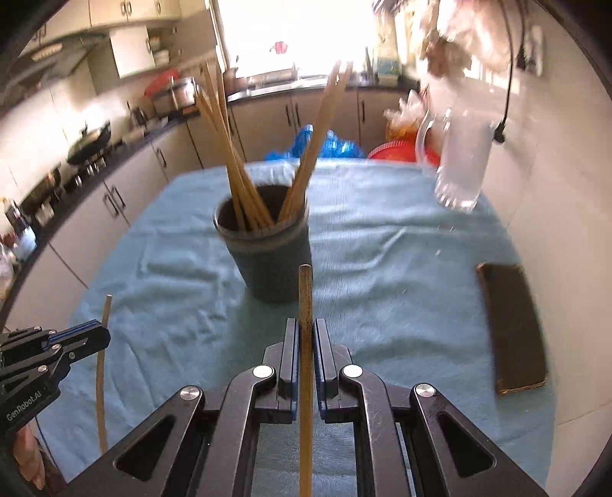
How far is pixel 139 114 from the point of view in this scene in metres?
1.17

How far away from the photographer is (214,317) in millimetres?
245

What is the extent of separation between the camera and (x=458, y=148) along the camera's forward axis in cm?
25.8

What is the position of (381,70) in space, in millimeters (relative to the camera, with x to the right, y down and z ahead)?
(548, -1323, 1126)

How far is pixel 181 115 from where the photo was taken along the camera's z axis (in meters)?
1.17

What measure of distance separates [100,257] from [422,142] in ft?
4.02

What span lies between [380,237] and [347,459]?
0.26m

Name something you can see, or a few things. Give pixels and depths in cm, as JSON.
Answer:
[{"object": "dark holder", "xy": [268, 259], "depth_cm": 19.2}]

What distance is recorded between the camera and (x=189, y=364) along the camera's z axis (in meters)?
0.21

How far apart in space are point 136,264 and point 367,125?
1291 millimetres

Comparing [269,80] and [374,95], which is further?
[269,80]

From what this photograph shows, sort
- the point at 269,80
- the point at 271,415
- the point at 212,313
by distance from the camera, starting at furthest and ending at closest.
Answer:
the point at 269,80 → the point at 212,313 → the point at 271,415

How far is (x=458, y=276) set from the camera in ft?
0.78

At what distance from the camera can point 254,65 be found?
136.8 cm

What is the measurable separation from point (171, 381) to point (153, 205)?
419mm

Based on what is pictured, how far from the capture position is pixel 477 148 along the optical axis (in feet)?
0.78

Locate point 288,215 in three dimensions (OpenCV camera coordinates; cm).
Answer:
(-1.1, -4.2, 20.0)

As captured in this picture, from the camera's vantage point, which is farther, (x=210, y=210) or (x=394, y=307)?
(x=210, y=210)
